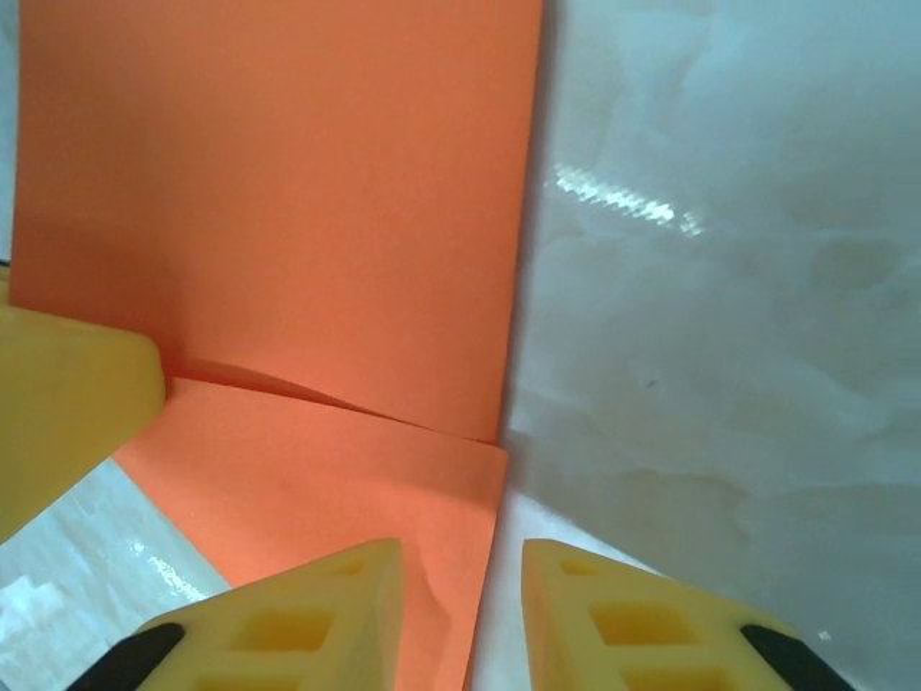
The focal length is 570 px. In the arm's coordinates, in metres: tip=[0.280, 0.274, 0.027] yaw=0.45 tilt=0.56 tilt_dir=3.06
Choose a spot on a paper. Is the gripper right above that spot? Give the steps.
Paper: at (289, 216)
Spot straight below the gripper: (507, 520)
Offset right in the image ≈ -0.046 m
Offset up in the image ≈ 0.058 m
Image right, in the arm's axes = (cos(yaw), sin(yaw)) = (cos(0.45), sin(0.45)) = (0.900, 0.435)
Image up, in the arm's axes = (-sin(yaw), cos(yaw)) = (-0.435, 0.900)
Move = offset right × image right + offset up × image up = -0.046 × (0.900, 0.435) + 0.058 × (-0.435, 0.900) = (-0.067, 0.032) m
Target = tip + move = (0.280, 0.274) + (-0.067, 0.032) = (0.213, 0.306) m
Length of the move = √((-0.067)² + 0.032²) = 0.074 m
Lined up (within 0.02 m)? 0.074 ≥ 0.02, so no
